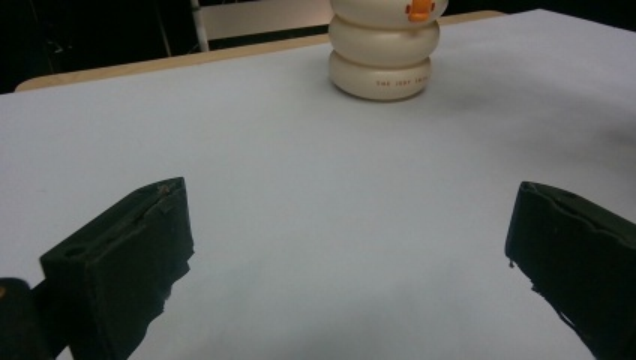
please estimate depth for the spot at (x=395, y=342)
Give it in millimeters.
143
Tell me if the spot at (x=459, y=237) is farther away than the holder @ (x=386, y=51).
No
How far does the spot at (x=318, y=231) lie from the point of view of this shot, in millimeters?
190
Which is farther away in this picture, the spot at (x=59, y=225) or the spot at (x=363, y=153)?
spot at (x=363, y=153)
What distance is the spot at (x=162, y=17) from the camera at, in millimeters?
1410
